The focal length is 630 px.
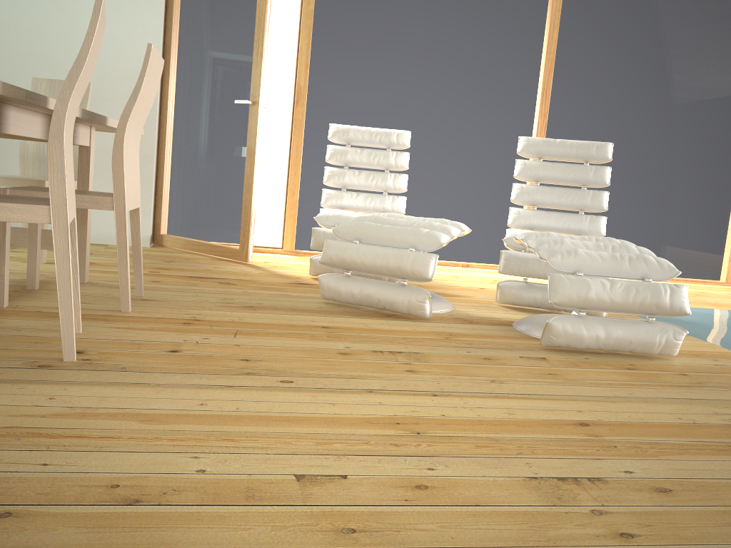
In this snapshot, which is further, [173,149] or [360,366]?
[173,149]

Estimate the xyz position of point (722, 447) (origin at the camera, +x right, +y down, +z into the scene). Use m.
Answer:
(0.90, 0.49, 1.60)

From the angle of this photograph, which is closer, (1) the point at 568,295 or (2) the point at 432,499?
(2) the point at 432,499

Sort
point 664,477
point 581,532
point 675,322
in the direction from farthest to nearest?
point 675,322
point 664,477
point 581,532

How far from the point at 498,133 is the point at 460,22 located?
2.87 ft

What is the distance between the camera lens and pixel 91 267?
336cm

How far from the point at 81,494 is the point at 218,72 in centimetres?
343

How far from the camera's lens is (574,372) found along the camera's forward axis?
7.14ft

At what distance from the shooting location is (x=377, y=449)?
139 centimetres

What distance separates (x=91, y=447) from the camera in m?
1.27

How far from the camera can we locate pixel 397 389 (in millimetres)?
1821

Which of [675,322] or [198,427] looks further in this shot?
[675,322]

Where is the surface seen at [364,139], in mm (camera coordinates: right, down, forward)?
(-7, -790, 4326)

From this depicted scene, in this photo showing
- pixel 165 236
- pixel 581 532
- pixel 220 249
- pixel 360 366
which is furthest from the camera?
pixel 165 236

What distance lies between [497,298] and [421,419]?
1.86 meters

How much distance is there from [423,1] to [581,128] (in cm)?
159

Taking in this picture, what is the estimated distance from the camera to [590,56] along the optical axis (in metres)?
4.96

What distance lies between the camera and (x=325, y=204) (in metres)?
4.21

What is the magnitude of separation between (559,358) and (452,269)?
7.98 feet

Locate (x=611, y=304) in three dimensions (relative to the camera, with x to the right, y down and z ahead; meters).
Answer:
(0.94, 0.19, 2.42)

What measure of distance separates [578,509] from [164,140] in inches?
153

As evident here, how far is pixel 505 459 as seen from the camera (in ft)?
4.60

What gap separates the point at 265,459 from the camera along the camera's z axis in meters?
1.29
